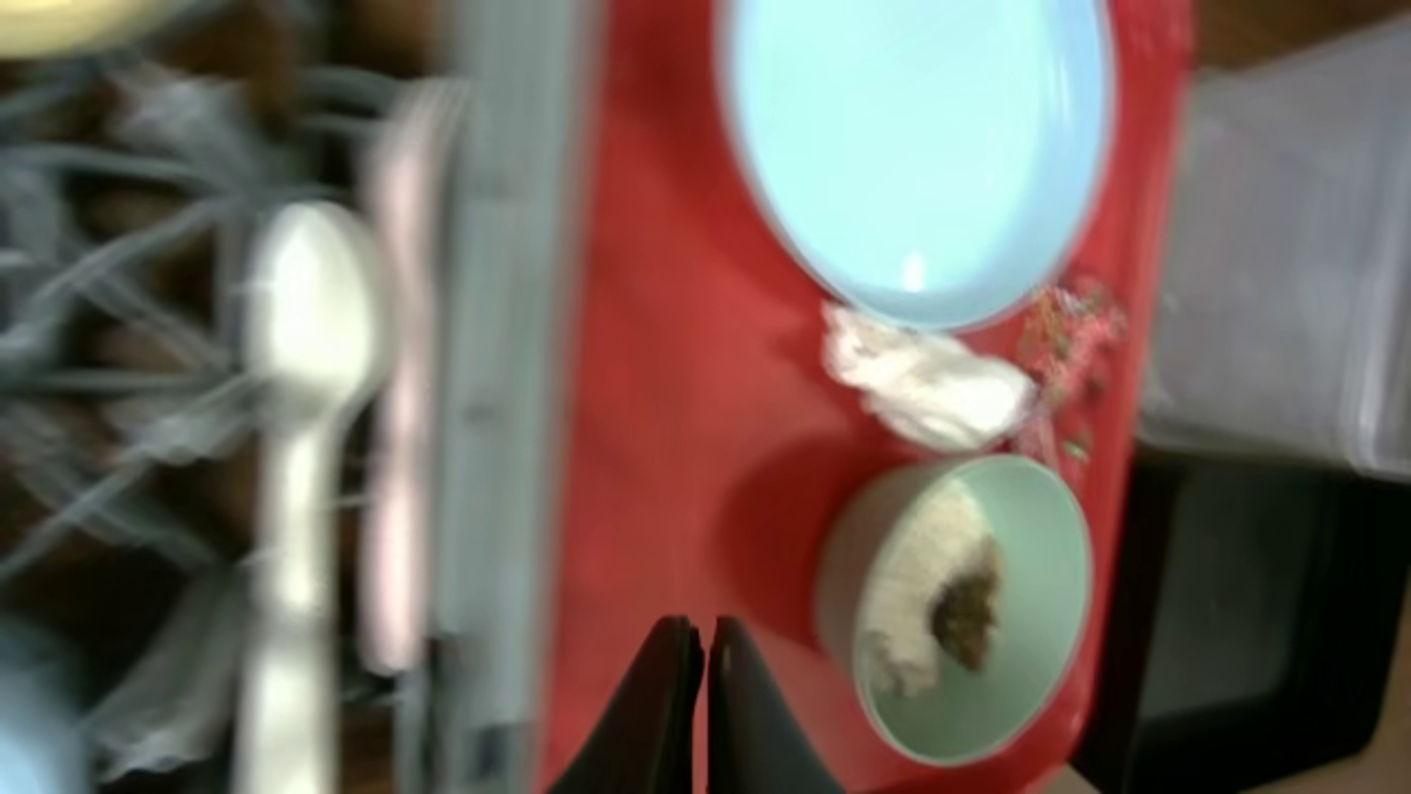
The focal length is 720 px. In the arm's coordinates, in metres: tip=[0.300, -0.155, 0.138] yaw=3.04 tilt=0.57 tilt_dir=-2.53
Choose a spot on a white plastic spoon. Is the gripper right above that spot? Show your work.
White plastic spoon: at (316, 331)
Where the gripper would land: (500, 463)
Error right in the picture ≈ -0.048 m
Error up in the picture ≈ 0.041 m
Picture right, in the arm's axes = (cos(yaw), sin(yaw)) = (cos(3.04), sin(3.04)) = (-0.995, 0.101)
Picture up, in the arm's axes = (-sin(yaw), cos(yaw)) = (-0.101, -0.995)
Move = error right × picture right + error up × picture up = -0.048 × (-0.995, 0.101) + 0.041 × (-0.101, -0.995) = (0.044, -0.046) m
Goal = tip + move = (0.300, -0.155) + (0.044, -0.046) = (0.344, -0.201) m
Distance to move = √(0.044² + (-0.046)²) = 0.064 m
Lined up (within 0.02 m)? 0.064 ≥ 0.02, so no
